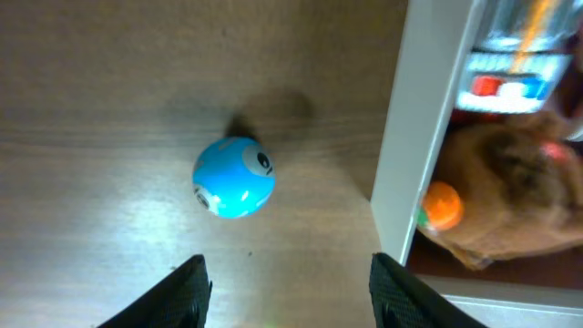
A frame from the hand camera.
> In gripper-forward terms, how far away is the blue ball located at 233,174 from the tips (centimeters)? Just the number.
10.1
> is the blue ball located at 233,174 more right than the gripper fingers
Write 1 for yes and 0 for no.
0
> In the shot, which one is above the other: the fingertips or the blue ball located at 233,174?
the blue ball located at 233,174
